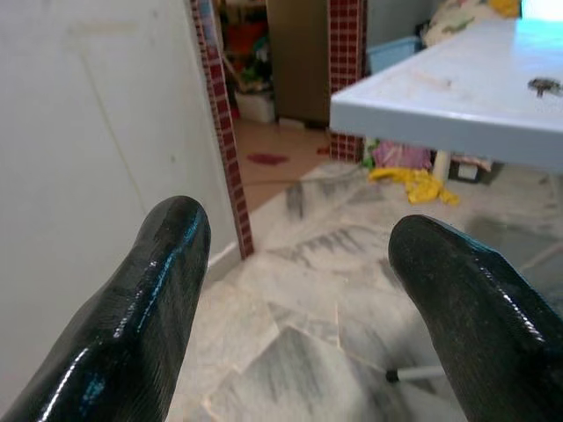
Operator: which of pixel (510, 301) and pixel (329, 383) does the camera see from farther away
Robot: pixel (329, 383)
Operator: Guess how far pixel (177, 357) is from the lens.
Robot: 75 mm
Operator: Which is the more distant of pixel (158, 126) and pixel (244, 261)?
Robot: pixel (244, 261)
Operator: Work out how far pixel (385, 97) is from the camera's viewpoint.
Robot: 444 mm
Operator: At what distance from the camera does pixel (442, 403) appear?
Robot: 829 mm
